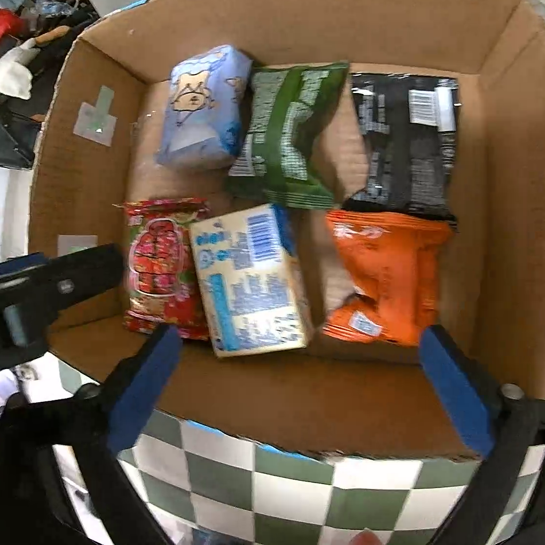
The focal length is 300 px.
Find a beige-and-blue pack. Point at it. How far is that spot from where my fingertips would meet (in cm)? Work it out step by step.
Where the fingertips would meet: at (302, 325), depth: about 12.9 cm
Beige-and-blue pack: at (248, 277), depth: about 18.6 cm
Ahead = object depth - fingertip depth = 18.6 - 12.9 = 5.7 cm
Right of the fingertips: about -3.3 cm
Down from the fingertips: about -1.4 cm
Straight-line distance = sqrt(ahead^2 + right^2 + down^2) = sqrt(5.7^2 + (-3.3)^2 + (-1.4)^2) = 6.7 cm
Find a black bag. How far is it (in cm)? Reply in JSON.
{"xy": [407, 140], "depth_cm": 18.9}
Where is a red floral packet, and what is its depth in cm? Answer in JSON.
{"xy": [159, 267], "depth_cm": 21.4}
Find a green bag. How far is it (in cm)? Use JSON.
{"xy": [291, 131], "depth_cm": 18.1}
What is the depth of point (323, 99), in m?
0.20
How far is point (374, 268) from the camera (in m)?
0.17
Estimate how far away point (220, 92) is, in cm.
19.7
